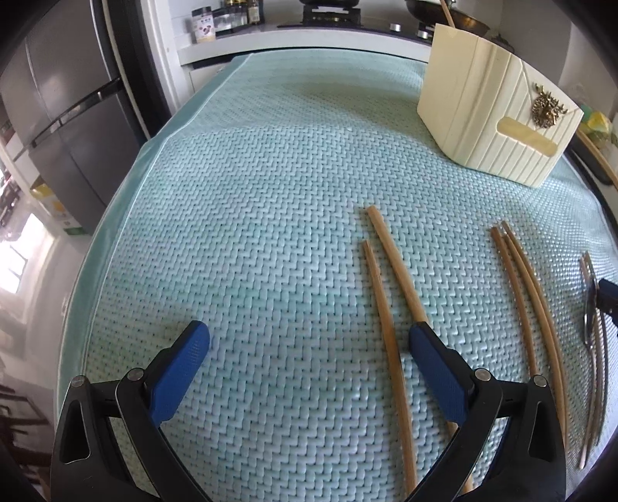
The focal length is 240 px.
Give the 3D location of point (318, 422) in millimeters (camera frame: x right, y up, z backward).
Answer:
(5, -76, -89)

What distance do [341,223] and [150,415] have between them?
136 mm

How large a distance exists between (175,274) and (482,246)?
20.3 cm

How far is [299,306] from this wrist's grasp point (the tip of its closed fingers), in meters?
0.016

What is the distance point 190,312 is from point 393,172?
0.559 ft

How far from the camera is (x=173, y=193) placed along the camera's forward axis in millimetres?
160

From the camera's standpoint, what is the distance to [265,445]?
82 mm

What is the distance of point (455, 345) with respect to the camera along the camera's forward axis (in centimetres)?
10.3

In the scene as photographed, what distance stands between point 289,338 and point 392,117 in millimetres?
244

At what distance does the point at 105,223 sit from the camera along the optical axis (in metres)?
0.150

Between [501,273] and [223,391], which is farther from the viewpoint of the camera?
[501,273]

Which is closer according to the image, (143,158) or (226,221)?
(226,221)

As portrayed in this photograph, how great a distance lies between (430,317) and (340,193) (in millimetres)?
97

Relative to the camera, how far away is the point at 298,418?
90 mm

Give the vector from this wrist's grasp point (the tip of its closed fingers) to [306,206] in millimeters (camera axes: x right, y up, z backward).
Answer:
(0, 66, -20)

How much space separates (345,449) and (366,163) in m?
0.187

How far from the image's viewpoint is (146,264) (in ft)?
0.427

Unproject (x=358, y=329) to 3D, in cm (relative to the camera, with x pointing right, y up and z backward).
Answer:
(2.5, -3.6, -11.2)

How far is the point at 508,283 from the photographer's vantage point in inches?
4.71

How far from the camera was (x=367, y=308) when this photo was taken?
117 mm

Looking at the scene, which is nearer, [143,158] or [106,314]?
[106,314]

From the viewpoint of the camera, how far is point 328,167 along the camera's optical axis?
170 mm

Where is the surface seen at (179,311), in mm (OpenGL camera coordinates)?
(-70, -31, -115)

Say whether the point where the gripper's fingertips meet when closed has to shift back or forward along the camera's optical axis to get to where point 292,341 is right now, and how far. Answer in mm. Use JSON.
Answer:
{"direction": "back", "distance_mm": 22}

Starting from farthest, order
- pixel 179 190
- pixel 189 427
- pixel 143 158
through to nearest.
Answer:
1. pixel 143 158
2. pixel 179 190
3. pixel 189 427

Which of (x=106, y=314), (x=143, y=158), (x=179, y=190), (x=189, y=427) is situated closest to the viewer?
(x=189, y=427)

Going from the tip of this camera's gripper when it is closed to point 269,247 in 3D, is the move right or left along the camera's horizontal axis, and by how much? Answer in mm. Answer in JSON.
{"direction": "left", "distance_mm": 21}
